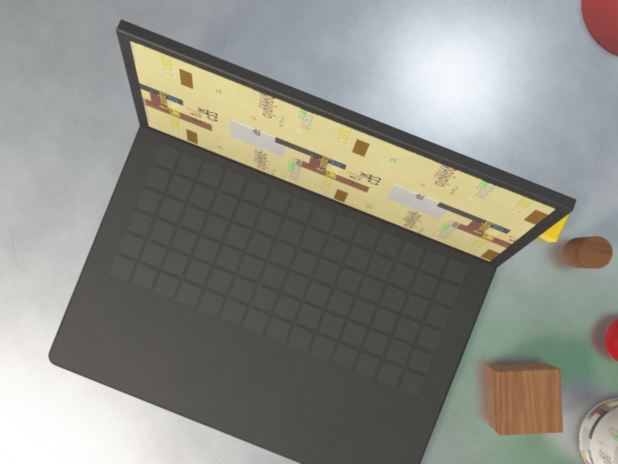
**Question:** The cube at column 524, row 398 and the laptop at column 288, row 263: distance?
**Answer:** The distance is about 8.3 inches.

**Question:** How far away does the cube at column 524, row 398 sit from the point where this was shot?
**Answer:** Around 31.5 inches.

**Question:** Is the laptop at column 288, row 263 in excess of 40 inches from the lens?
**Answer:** no

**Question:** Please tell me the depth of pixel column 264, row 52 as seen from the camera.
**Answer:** Approximately 33.7 inches.

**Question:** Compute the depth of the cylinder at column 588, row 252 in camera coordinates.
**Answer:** The depth is 31.4 inches.

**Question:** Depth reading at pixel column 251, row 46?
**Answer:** About 33.7 inches from the camera.

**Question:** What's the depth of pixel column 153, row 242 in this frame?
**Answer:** Its depth is about 33.0 inches.

